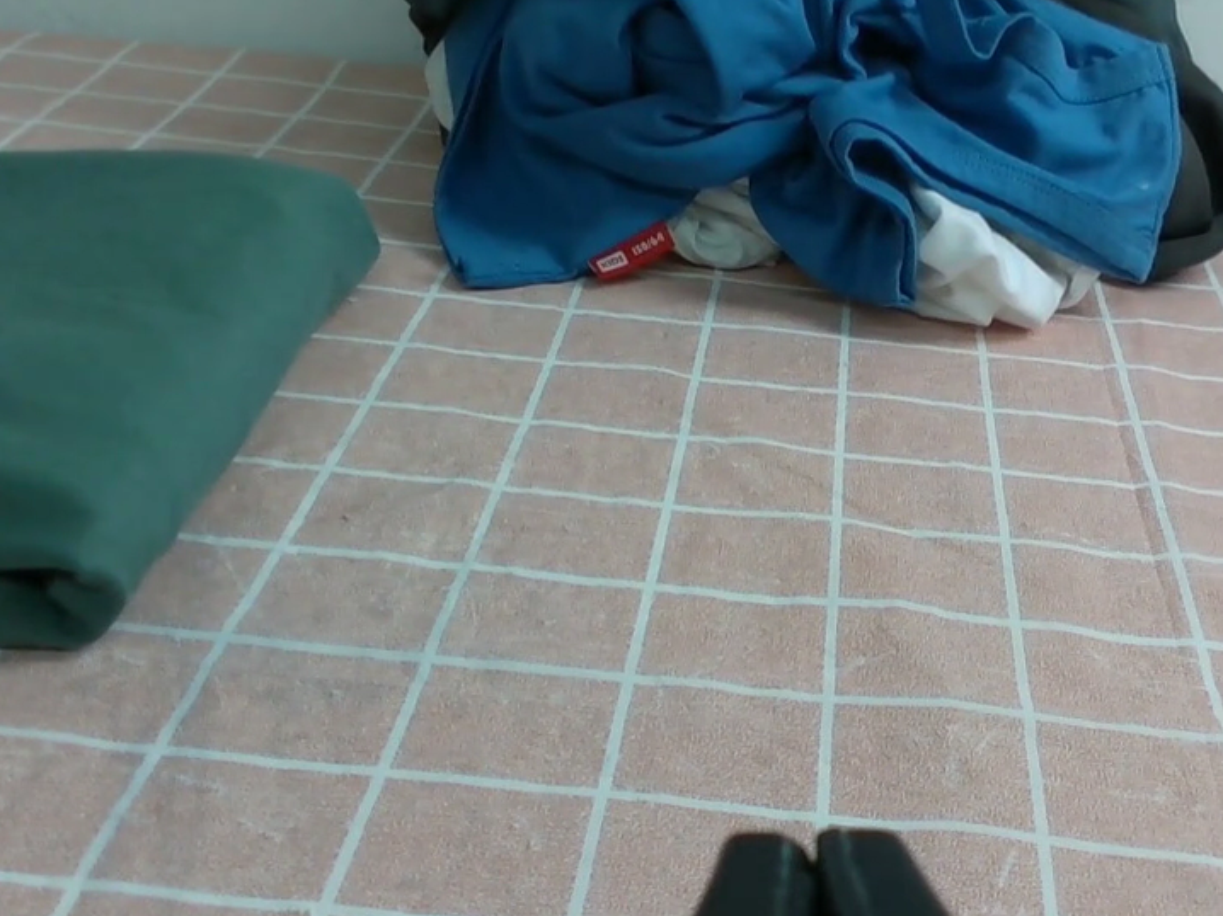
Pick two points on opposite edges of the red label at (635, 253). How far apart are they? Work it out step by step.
Actual span ≈ 3.1 cm
Edges: (595, 273), (672, 235)
Span in pixels = √((672 - 595)² + (273 - 235)²) = 86 px
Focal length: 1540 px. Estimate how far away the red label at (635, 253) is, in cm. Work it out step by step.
Distance = focal length · actual span / span in pixels = 1540 · 3.1 / 86 = 55.5 cm
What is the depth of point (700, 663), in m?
0.379
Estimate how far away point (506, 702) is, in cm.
36.0
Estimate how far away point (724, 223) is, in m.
0.564
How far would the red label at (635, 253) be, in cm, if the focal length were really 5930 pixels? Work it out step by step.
Distance = focal length · actual span / span in pixels = 5930 · 3.1 / 86 = 213.8 cm
